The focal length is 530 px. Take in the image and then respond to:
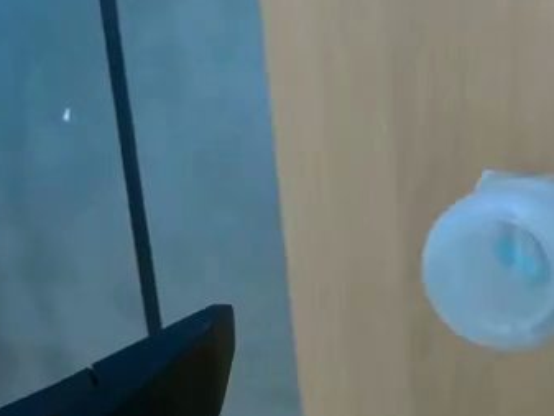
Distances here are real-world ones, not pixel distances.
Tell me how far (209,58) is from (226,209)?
401mm

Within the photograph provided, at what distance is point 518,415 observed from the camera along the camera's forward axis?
0.151 metres

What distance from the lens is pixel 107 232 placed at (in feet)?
5.969

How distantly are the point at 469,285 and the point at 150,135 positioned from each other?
1.614 meters

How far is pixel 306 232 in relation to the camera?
18.9cm

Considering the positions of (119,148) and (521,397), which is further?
(119,148)

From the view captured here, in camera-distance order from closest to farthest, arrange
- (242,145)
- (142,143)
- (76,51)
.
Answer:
1. (242,145)
2. (142,143)
3. (76,51)

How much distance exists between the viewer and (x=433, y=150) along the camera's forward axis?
159 mm

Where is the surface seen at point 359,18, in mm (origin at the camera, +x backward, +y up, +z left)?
(-169, 59, -26)

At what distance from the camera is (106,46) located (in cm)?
171.8

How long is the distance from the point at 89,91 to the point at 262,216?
0.761 m

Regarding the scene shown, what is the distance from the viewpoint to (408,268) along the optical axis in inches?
6.59

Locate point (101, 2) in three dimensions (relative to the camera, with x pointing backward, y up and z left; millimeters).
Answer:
(-1707, 607, 513)

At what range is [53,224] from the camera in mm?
1992

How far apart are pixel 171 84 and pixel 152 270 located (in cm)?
56.6

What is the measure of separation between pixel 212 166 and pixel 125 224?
427 mm

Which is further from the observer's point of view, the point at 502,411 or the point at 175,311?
the point at 175,311

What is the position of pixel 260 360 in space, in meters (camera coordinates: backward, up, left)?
(-1.476, -0.425, 0.043)

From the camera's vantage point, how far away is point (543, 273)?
0.090 m

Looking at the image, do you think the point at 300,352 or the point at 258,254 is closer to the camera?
the point at 300,352

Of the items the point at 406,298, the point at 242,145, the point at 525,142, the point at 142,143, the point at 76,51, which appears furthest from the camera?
the point at 76,51

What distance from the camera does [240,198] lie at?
1.455 metres

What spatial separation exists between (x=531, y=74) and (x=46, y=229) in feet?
6.825
